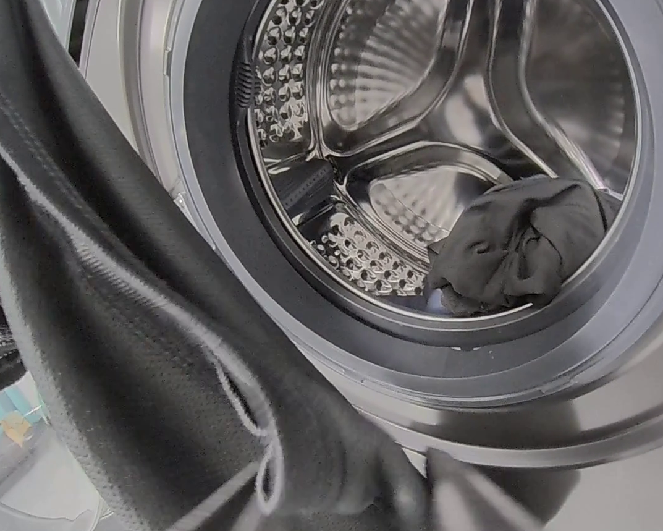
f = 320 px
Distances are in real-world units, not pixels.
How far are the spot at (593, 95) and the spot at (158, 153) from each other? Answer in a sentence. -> Measured point to point, the spot at (593, 95) and the spot at (158, 153) are 453 mm apart.
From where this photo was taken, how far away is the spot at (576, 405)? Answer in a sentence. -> Relative to the camera, the spot at (576, 405) sits at a depth of 146 mm.
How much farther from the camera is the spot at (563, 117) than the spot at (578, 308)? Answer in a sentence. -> How much farther the spot at (563, 117) is than the spot at (578, 308) from the camera: 127 mm.
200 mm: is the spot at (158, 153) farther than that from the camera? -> Yep
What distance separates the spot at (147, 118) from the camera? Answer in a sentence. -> The z-distance from the camera to the spot at (147, 118) is 259 mm.
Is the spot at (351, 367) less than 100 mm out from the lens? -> Nope
